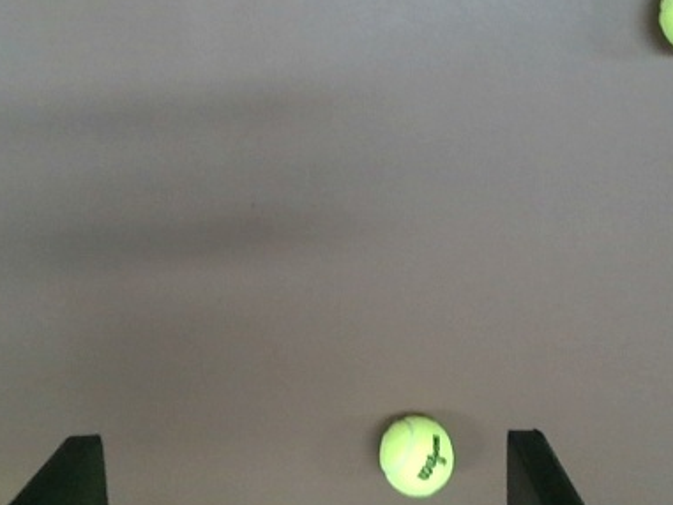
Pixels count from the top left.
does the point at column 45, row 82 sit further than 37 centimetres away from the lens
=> yes
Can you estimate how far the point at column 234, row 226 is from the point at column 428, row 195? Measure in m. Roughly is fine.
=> 0.17 metres
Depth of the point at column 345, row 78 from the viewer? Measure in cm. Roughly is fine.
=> 56 centimetres
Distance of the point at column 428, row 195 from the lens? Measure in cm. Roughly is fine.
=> 59 centimetres
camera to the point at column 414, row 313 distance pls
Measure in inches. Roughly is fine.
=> 25 inches
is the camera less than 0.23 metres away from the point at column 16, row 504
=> yes
